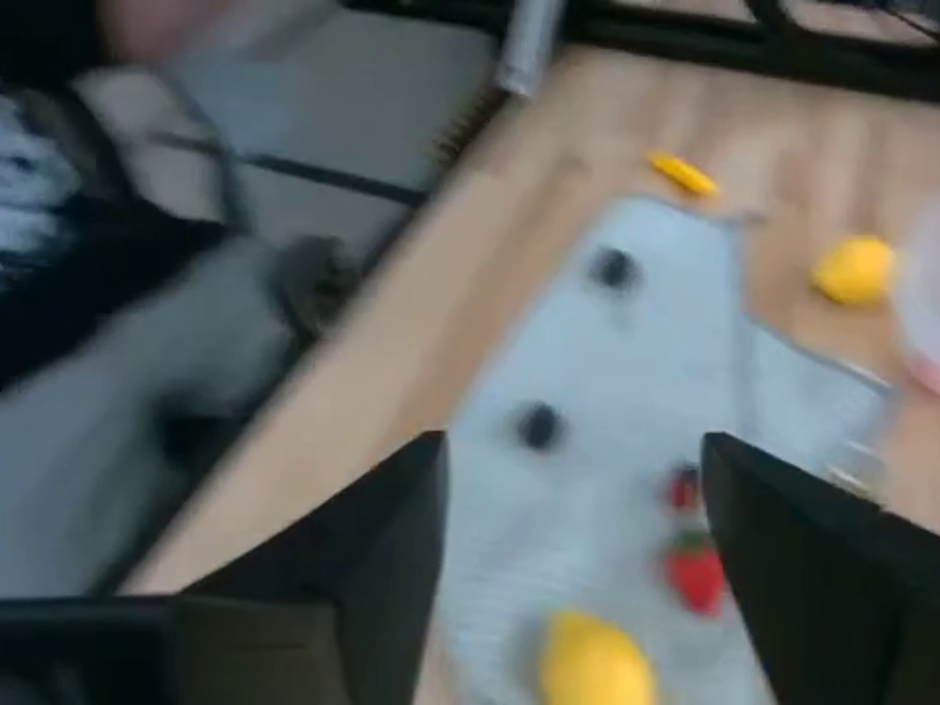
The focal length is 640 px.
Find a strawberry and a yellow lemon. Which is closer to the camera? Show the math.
Strawberry: pixel (694, 566), depth ≈ 26.9 cm
Yellow lemon: pixel (598, 672), depth ≈ 24.0 cm
Compare the depths: 24.0 < 26.9
Closer to the camera: yellow lemon
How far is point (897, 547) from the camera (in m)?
0.07
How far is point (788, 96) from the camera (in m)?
0.58
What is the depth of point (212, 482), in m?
0.34
